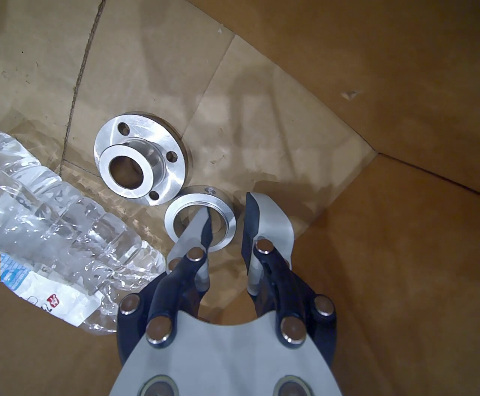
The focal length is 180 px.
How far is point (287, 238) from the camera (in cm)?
9.1
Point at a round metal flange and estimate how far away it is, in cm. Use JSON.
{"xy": [139, 153], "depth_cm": 9.5}
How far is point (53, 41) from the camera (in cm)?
8.3
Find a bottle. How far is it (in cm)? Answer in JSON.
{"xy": [50, 226], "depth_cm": 9.5}
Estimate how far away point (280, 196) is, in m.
0.13
